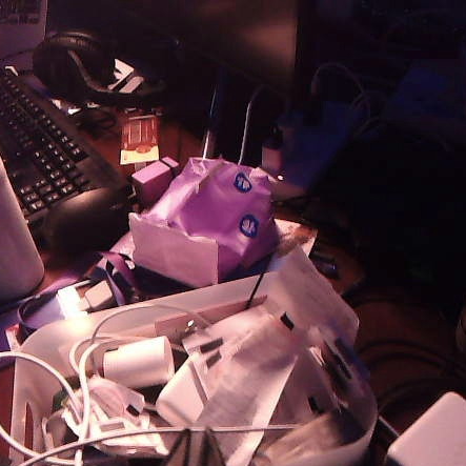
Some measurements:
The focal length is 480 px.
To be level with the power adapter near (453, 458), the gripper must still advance 148 mm.
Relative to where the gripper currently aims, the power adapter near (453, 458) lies 152 mm right and 212 mm down.
